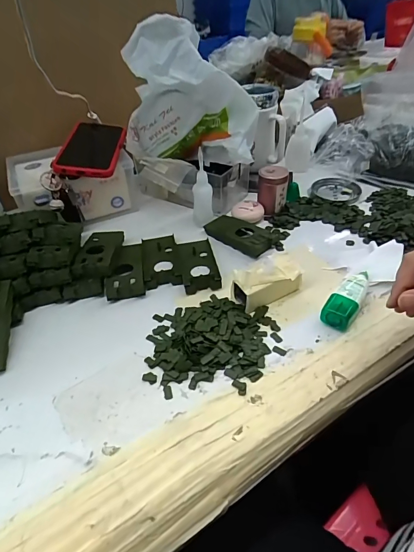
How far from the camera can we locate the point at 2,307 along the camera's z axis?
40.1 cm

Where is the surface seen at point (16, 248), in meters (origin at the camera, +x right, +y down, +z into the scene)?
(-0.227, -0.033, 0.436)

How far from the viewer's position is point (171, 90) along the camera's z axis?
1.636 ft

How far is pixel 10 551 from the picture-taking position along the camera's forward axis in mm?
254

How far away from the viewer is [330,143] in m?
0.68

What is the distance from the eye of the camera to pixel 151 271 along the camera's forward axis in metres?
0.46

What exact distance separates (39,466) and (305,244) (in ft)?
1.32

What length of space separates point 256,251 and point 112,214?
24.8cm

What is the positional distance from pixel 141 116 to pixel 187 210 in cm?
15.7

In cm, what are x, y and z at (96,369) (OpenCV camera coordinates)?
(-11.3, 9.5, 37.4)

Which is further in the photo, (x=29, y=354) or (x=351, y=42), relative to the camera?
(x=351, y=42)

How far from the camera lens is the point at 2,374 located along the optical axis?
1.222ft

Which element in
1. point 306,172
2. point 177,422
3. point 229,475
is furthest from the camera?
point 306,172

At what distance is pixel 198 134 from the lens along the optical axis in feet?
1.90

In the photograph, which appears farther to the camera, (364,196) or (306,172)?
(306,172)

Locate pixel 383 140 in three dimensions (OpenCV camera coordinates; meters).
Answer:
(0.307, -0.237, 0.639)

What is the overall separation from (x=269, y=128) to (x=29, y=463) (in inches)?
23.04

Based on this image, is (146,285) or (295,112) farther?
(295,112)

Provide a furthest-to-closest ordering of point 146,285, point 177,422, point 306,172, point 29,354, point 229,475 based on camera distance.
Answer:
point 306,172 → point 146,285 → point 29,354 → point 177,422 → point 229,475

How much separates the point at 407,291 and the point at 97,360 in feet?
0.99

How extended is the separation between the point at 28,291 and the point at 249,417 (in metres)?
0.29

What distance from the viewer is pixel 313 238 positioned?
1.717ft

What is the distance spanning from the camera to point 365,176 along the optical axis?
25.05 inches
